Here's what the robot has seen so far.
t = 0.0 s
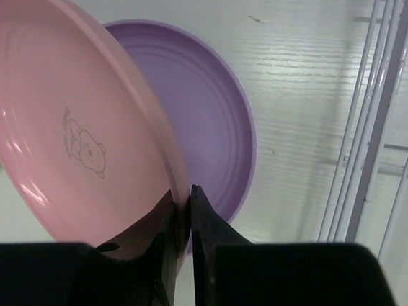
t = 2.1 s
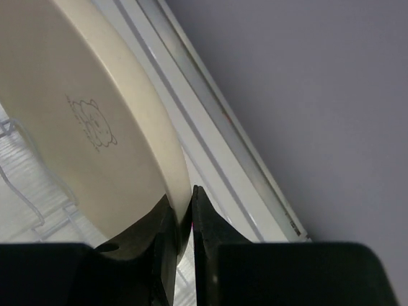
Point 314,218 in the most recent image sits four hundred sixty-seven millimetres from the camera.
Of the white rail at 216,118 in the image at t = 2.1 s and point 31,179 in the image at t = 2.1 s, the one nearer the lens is point 31,179 in the image at t = 2.1 s.
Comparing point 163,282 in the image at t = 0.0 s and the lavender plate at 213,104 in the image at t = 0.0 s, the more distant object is the lavender plate at 213,104 in the image at t = 0.0 s.
